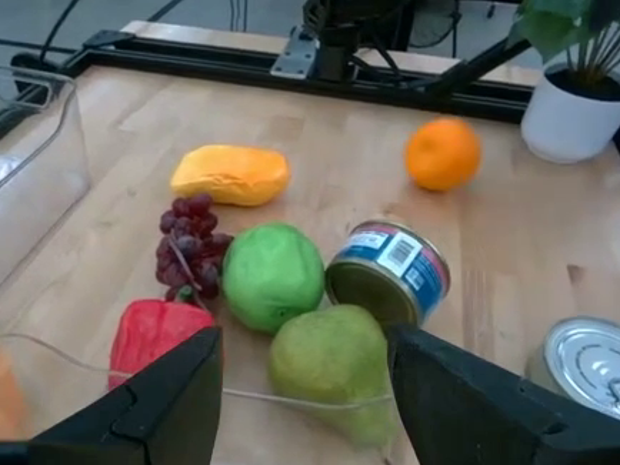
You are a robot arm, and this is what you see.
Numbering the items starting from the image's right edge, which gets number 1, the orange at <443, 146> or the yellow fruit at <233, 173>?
the orange
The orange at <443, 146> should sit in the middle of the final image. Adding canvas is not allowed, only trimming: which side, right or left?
left
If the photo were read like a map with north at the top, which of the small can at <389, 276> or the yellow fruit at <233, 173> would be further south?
the small can
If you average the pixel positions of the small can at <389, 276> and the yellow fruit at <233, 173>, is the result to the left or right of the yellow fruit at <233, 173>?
right
